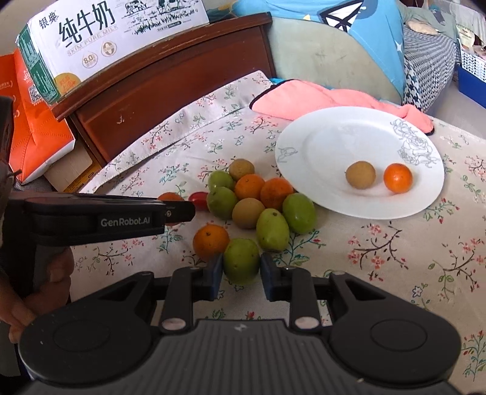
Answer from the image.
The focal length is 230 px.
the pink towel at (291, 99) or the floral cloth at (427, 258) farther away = the pink towel
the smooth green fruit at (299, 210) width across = 2.6 centimetres
